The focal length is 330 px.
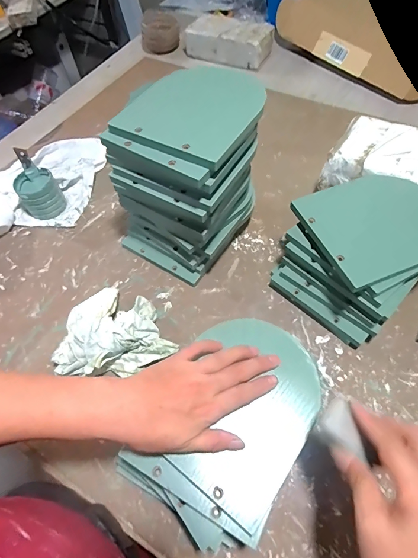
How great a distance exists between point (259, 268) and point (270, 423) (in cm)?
25.2

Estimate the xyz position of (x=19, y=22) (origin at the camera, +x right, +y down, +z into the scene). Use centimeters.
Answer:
(-62.1, -84.3, 108.7)

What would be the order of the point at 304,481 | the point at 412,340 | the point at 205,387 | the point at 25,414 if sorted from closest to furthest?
1. the point at 25,414
2. the point at 205,387
3. the point at 304,481
4. the point at 412,340

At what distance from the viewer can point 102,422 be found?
268 millimetres

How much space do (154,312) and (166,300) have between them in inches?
1.32

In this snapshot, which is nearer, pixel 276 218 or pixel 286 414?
pixel 286 414

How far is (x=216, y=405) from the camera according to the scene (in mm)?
309

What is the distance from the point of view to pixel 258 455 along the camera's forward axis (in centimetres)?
30.8

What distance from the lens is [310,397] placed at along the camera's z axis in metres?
0.33

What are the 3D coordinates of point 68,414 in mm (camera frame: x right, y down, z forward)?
(-113, 109, 267)

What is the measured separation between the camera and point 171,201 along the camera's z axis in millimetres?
396

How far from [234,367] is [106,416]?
0.13 m

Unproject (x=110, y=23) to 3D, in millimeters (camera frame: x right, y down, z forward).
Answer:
(-423, -1092, 1419)

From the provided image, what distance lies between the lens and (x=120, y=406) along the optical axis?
0.907ft

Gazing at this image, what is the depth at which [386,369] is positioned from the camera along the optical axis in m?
0.43

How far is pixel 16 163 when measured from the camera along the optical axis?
24.67 inches

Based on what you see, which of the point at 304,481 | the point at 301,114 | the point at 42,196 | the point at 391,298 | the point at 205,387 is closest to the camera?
the point at 205,387

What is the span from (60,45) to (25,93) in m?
0.31

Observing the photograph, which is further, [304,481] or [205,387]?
[304,481]

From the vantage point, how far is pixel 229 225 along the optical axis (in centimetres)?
48.6

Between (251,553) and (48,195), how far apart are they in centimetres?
56.5

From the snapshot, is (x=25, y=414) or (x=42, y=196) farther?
(x=42, y=196)

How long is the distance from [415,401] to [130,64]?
101.3 cm
